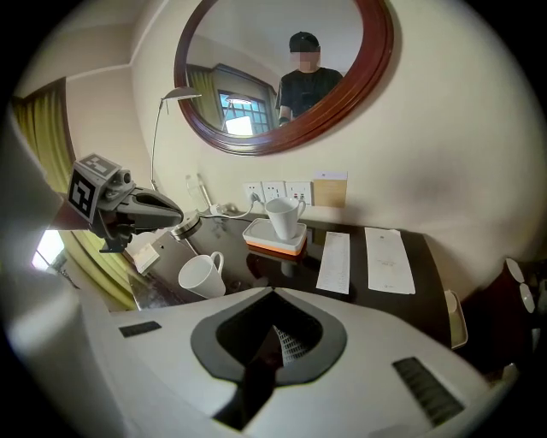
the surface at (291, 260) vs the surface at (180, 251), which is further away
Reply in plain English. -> The surface at (180, 251), it's more distant.
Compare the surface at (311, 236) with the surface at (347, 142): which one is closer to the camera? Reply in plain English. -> The surface at (347, 142) is closer to the camera.
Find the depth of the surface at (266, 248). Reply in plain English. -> It's about 38.4 centimetres away.
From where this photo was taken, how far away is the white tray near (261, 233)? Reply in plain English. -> Roughly 38.2 centimetres.
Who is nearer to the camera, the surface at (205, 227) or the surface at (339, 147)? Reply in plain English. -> The surface at (339, 147) is in front.
